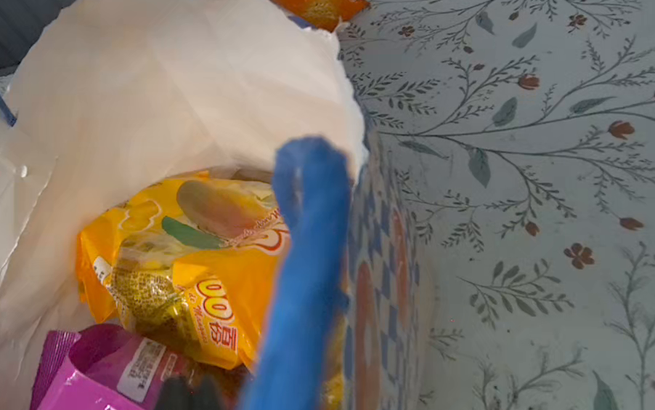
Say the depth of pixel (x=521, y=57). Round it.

0.50 m

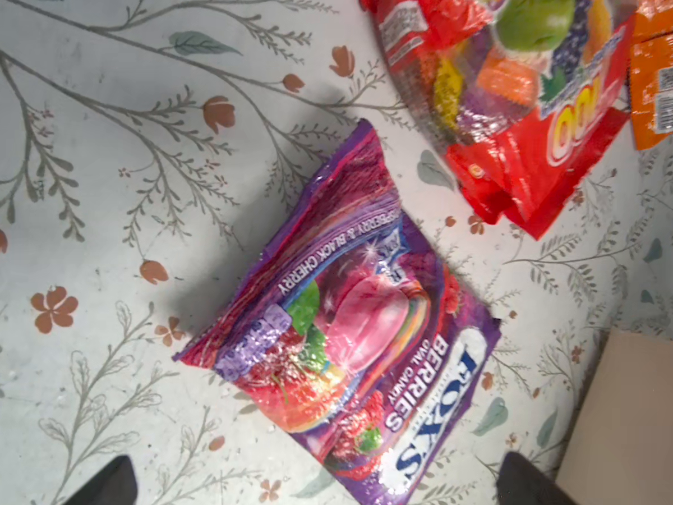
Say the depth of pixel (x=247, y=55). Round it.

0.18 m

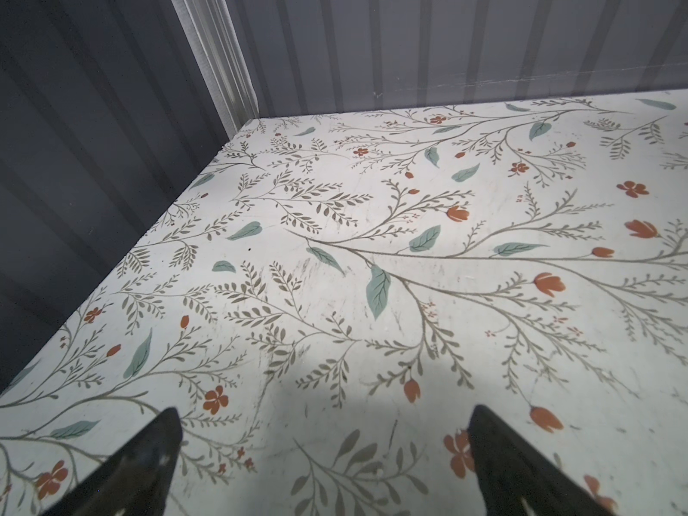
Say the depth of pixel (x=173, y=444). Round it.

0.09 m

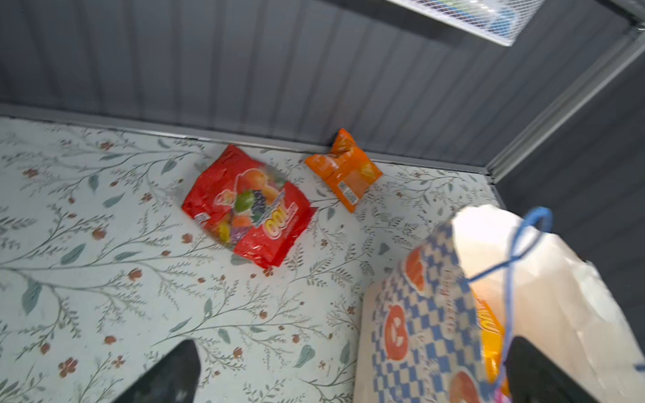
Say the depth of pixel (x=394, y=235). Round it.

0.61 m

